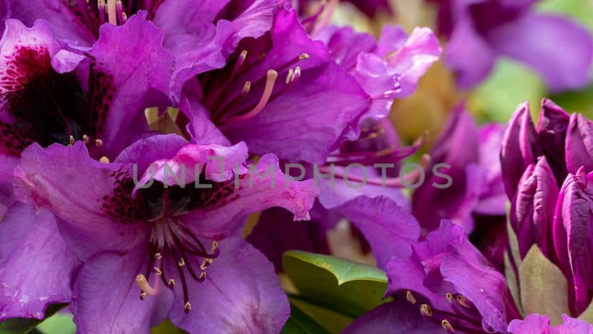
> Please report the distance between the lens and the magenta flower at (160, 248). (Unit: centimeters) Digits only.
36.5
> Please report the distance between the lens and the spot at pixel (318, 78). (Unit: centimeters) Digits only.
36.8
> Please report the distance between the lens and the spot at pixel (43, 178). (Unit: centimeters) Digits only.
34.2
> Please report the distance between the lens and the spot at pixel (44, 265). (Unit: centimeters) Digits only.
35.1
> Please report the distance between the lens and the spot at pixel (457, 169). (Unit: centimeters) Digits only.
40.4
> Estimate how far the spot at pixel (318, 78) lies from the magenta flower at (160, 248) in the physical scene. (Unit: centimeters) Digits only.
5.1
